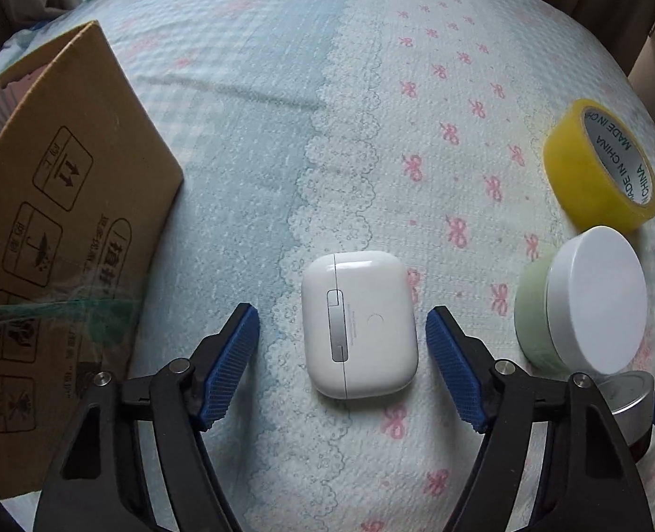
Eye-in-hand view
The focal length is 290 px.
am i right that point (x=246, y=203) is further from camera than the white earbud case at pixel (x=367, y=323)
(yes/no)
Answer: yes
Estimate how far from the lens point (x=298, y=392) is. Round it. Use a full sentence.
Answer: The distance from the camera to point (x=298, y=392) is 0.11 m.
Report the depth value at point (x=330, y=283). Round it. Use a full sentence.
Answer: The camera is separated from point (x=330, y=283) by 0.11 m.
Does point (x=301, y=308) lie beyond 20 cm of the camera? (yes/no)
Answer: no
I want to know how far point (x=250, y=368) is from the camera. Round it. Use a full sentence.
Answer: From the viewpoint of this photo, point (x=250, y=368) is 0.11 m away.
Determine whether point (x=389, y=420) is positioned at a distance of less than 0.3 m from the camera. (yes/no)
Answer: yes
